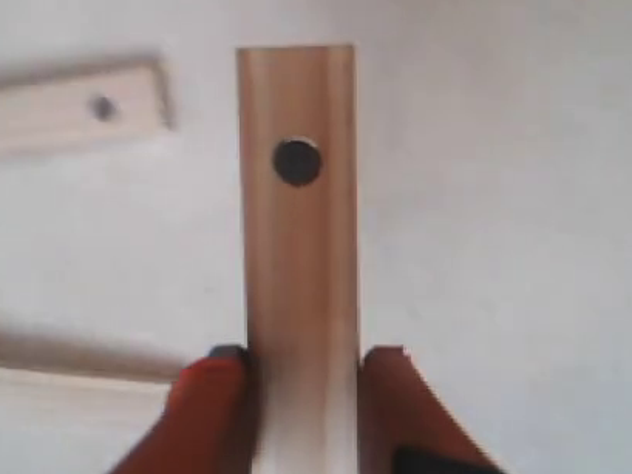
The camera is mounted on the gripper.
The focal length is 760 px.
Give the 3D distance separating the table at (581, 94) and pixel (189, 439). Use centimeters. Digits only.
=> 13.6
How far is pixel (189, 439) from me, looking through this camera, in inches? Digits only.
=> 3.4
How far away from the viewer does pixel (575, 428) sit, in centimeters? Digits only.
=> 19.2
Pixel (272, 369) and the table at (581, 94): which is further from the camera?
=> table at (581, 94)
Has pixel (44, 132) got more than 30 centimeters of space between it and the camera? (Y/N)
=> N.
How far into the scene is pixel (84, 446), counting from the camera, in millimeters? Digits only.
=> 239
